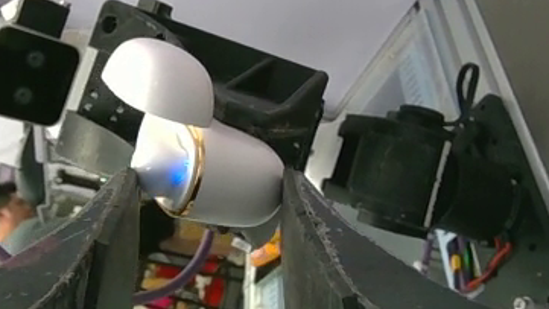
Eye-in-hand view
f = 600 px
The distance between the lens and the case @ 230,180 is 14.3 centimetres.
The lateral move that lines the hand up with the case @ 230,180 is 0.4 centimetres to the right.
